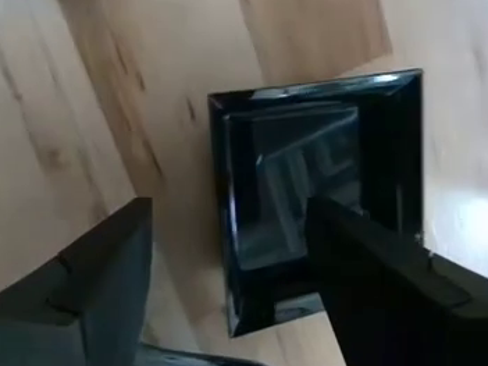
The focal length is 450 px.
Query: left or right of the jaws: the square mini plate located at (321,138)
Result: right
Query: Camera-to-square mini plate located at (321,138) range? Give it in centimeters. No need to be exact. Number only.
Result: 12
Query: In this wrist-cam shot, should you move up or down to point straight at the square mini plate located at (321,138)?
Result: up
